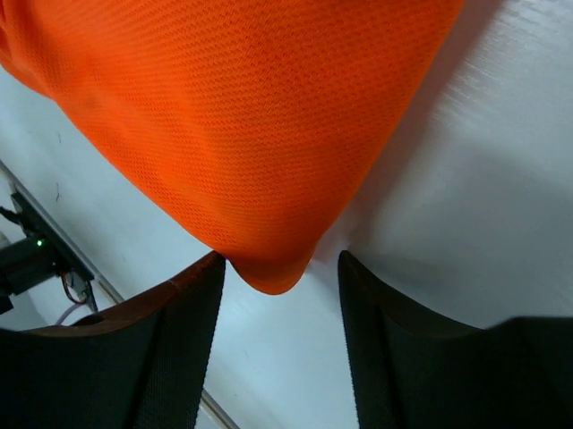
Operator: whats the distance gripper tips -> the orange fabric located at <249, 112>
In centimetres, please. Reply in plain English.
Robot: The straight-line distance between the gripper tips and the orange fabric located at <249, 112> is 7.0 centimetres.
